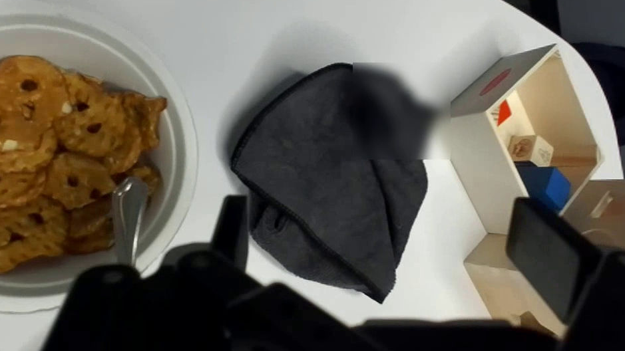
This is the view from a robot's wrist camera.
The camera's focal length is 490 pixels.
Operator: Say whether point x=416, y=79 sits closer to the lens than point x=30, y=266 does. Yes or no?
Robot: No
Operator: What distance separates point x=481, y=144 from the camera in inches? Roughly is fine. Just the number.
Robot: 17
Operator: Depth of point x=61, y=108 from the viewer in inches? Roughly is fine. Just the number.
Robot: 10
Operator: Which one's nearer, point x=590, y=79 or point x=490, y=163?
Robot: point x=490, y=163
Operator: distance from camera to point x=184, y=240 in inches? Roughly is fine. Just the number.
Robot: 13
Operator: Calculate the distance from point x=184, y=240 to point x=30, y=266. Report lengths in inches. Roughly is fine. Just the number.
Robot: 4
